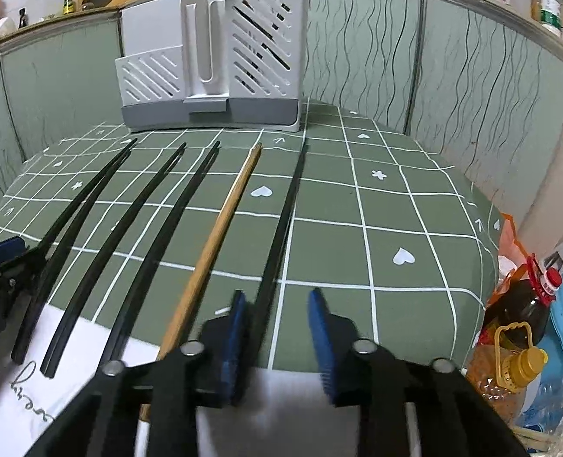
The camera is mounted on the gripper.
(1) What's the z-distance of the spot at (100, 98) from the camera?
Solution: 0.657 meters
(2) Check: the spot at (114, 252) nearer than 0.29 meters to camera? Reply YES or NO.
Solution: YES
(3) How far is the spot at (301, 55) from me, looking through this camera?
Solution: 0.238 meters
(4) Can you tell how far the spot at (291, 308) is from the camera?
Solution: 0.127 meters
